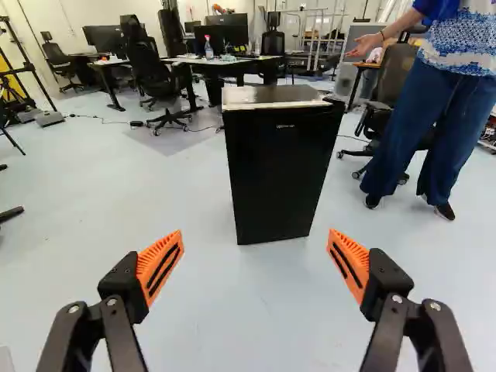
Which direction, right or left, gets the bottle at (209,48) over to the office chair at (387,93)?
Right.
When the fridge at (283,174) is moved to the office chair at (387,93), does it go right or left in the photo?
Right.
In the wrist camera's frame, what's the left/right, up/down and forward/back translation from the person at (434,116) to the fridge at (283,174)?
Left: 81.7 centimetres, then down: 32.1 centimetres, then back: 10.8 centimetres.
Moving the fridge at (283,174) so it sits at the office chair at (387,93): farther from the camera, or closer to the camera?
Farther.
